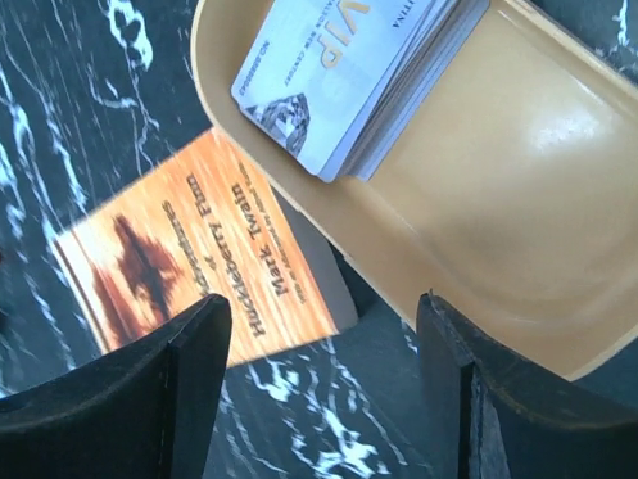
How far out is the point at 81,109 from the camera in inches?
13.26

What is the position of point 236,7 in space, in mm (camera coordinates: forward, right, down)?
(219, -32, -91)

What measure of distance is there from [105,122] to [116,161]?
0.023 meters

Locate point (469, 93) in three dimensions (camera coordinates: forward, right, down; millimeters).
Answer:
(201, 55, -54)

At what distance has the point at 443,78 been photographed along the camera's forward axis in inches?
8.07

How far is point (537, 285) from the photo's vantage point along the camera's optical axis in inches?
8.11

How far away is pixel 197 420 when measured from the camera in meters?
0.115

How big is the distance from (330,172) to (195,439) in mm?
124

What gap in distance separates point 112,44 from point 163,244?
0.116 meters

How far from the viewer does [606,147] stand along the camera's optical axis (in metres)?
0.182

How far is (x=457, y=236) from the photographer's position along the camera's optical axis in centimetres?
21.8

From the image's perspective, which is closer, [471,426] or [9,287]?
[471,426]

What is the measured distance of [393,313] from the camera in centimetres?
24.7

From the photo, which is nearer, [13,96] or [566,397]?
[566,397]

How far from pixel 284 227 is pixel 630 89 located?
144 mm

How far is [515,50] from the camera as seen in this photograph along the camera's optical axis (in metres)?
0.190

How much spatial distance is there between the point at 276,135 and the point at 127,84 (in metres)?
0.131

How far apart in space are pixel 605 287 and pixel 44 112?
33.5 cm

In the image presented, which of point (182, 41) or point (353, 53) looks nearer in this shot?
point (353, 53)

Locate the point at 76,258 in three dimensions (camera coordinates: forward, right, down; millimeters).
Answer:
(336, -143, 11)

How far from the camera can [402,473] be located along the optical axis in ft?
0.867

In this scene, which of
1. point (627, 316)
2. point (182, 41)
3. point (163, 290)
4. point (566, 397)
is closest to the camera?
point (566, 397)

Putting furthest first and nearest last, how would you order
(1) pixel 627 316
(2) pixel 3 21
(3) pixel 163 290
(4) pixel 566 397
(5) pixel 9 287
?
(5) pixel 9 287 → (2) pixel 3 21 → (3) pixel 163 290 → (1) pixel 627 316 → (4) pixel 566 397
